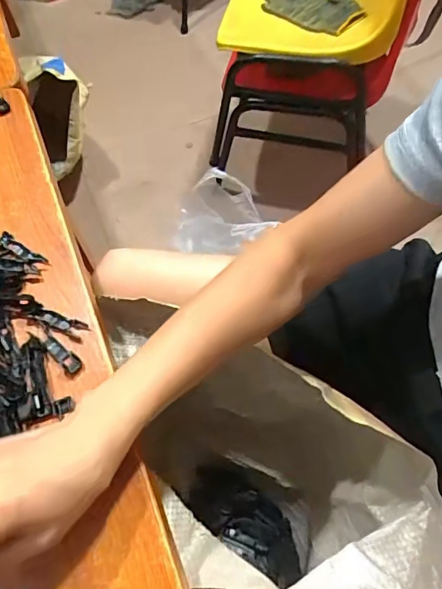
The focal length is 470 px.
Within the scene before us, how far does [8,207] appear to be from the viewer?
44.7 centimetres

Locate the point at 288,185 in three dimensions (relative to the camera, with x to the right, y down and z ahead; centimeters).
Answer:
(16.5, -26.6, 113.2)

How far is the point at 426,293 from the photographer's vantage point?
17.79 inches

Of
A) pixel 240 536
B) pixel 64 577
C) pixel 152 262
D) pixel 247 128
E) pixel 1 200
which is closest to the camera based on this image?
pixel 64 577

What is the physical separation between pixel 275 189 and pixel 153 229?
1.136 ft

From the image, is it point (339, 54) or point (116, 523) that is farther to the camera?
point (339, 54)

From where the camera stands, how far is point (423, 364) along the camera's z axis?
44.8cm

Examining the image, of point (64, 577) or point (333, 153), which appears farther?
point (333, 153)

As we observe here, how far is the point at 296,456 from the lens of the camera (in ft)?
1.898

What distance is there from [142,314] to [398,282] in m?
0.260

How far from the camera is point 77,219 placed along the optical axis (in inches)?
45.59

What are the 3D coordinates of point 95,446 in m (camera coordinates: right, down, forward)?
(-0.076, 0.092, 0.290)

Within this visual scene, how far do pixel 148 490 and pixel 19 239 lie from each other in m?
0.247

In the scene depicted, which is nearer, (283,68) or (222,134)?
(283,68)

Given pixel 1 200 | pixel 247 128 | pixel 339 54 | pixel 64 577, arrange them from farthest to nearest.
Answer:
pixel 247 128, pixel 339 54, pixel 1 200, pixel 64 577

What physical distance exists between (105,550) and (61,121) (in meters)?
0.991

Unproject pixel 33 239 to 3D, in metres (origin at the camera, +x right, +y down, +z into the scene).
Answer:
(-0.172, -0.051, 0.428)

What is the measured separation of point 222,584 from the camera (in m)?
0.364

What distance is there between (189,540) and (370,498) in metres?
0.172

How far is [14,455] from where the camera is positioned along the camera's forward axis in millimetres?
273

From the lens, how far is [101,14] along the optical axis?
1606 mm

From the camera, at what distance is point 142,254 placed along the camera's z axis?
1.706ft

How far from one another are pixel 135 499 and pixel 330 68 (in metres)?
0.822
